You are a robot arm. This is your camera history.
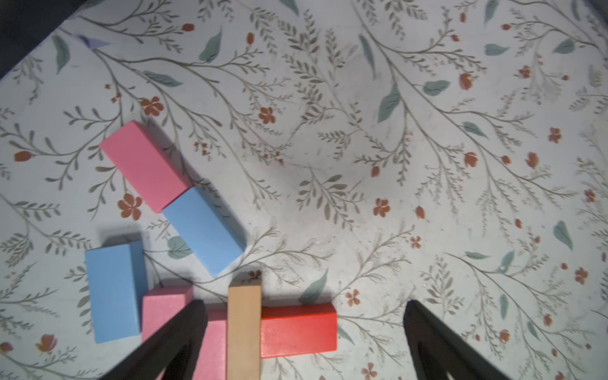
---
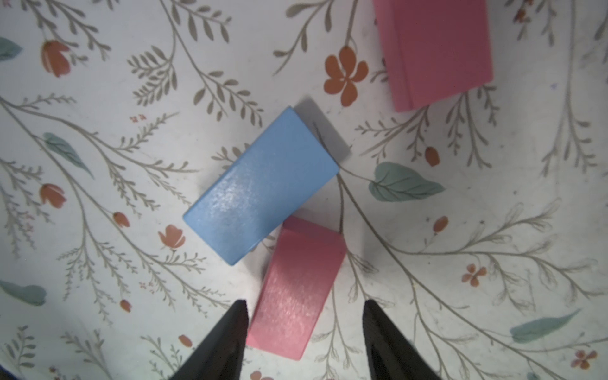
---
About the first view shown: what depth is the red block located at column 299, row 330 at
Around 16.6 centimetres

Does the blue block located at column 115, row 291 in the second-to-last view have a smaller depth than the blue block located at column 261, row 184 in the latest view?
Nope

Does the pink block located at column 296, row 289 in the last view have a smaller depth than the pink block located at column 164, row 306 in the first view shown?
Yep

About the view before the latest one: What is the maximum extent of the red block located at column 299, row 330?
Around 6.0 centimetres

